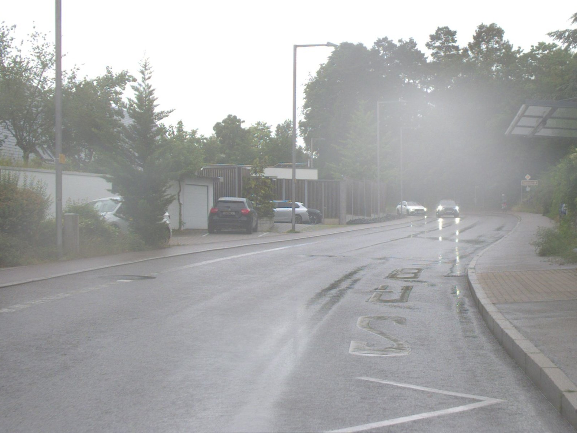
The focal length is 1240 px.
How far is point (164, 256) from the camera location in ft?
97.6

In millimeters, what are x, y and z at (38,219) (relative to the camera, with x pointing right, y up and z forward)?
(-5478, -65, 27177)

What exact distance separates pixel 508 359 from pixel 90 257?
721 inches

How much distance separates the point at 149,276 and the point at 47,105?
79.0ft

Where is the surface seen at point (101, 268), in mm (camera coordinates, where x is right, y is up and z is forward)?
(-3743, -1034, 24754)

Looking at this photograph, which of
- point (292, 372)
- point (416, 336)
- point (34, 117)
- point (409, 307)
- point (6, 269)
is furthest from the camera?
point (34, 117)

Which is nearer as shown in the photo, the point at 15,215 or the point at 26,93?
the point at 15,215

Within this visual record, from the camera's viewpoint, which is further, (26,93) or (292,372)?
(26,93)

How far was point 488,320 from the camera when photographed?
15.3 metres

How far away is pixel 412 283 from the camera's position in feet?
71.5

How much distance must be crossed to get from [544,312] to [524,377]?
3.96 metres

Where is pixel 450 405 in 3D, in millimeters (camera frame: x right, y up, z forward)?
(1212, -1404, 9259)

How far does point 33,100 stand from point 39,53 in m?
2.71

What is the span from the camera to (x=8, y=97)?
46.9 meters

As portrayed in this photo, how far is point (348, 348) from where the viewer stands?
40.8 feet

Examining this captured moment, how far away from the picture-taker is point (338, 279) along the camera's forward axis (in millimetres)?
23051

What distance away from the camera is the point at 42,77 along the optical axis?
44871mm

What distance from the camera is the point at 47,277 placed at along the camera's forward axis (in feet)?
71.4

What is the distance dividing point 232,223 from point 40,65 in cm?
972

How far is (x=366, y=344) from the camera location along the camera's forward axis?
1287 centimetres

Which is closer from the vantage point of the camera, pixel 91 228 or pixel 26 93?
pixel 91 228

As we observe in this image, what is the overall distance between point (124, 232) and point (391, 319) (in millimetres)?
18156

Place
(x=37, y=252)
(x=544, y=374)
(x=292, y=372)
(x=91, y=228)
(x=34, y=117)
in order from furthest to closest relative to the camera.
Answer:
(x=34, y=117) > (x=91, y=228) > (x=37, y=252) > (x=292, y=372) > (x=544, y=374)
